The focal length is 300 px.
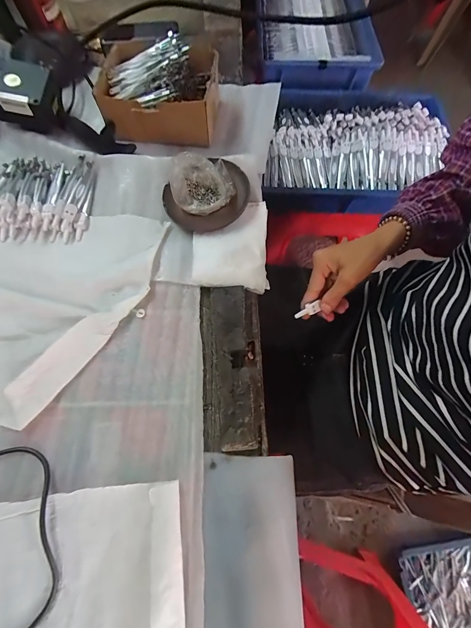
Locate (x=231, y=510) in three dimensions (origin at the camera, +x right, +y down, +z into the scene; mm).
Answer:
(-4, 185, 286)

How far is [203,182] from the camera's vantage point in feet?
1.332

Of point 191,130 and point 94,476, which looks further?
point 191,130

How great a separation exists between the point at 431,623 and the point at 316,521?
0.299 m

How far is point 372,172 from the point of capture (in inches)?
22.52

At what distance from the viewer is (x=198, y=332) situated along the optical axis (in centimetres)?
35.3

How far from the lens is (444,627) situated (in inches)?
27.80

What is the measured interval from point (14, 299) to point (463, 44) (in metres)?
2.009

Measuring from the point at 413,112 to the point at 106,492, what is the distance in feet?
2.520

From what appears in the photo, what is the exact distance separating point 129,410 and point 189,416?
0.065 meters

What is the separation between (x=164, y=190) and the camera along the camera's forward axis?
406 mm

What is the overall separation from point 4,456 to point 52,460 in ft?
0.151

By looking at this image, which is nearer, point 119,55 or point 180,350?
point 180,350

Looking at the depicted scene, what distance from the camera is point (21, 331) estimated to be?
0.346 metres

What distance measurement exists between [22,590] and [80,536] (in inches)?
2.24

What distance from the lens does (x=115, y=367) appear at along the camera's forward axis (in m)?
0.336

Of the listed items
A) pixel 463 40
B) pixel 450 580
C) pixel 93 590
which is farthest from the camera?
pixel 463 40

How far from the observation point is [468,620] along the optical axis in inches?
27.80

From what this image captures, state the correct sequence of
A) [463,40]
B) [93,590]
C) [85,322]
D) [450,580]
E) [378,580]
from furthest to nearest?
[463,40]
[450,580]
[378,580]
[85,322]
[93,590]

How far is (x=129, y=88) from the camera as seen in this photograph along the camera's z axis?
16.05 inches

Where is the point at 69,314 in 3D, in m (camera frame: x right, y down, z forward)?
(-0.197, 0.000, 0.353)

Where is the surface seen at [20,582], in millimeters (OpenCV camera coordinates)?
(-187, 233, 262)

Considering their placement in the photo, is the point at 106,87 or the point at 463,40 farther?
the point at 463,40
